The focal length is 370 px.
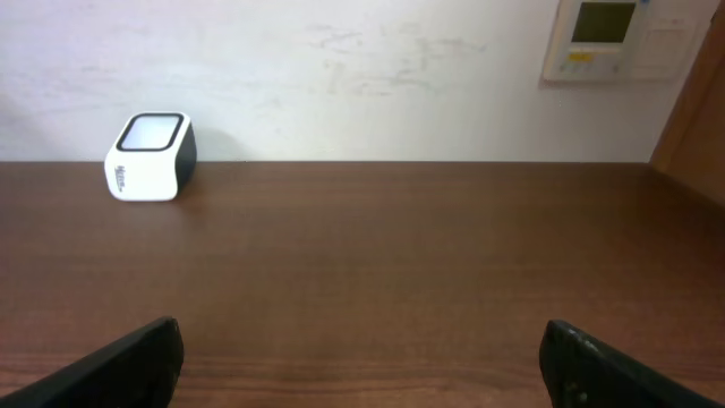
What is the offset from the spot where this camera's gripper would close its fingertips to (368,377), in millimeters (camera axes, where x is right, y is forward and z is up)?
(7, 179, -96)

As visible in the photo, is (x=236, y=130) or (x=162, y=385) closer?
(x=162, y=385)

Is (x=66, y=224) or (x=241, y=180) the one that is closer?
(x=66, y=224)

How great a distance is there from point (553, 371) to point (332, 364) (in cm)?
22.2

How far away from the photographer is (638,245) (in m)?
0.441

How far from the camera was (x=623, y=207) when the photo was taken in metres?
0.522

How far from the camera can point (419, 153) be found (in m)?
0.645

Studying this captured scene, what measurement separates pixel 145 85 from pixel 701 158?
2.931 feet

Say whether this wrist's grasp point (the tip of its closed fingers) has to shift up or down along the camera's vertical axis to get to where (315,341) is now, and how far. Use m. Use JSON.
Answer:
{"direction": "down", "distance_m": 0.080}

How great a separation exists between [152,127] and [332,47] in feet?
0.938

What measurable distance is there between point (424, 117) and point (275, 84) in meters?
0.246

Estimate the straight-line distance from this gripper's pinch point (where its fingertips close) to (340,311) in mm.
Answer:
246

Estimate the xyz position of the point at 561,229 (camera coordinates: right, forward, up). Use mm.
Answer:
(258, 466, -34)

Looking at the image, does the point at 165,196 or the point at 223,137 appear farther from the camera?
the point at 223,137

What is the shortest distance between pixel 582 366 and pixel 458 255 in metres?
0.340

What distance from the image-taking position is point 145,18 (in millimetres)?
519

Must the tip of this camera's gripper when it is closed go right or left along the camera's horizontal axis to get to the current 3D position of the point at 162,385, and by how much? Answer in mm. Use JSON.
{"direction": "left", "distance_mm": 47}

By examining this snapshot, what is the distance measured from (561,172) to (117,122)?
0.741m

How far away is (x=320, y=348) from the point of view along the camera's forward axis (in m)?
0.295

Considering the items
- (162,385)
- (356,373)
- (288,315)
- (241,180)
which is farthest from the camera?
(241,180)

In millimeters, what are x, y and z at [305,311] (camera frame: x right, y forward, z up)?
(-49, 331, -98)

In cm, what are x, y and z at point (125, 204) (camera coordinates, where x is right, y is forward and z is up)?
(-31.3, 48.9, -0.3)

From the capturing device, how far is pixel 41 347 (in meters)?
0.289

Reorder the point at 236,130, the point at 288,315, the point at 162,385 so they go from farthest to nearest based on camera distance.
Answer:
the point at 236,130 > the point at 288,315 > the point at 162,385

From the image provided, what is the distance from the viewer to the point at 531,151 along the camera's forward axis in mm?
656

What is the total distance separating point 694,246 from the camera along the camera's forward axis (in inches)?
17.44

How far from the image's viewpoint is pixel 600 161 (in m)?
0.675
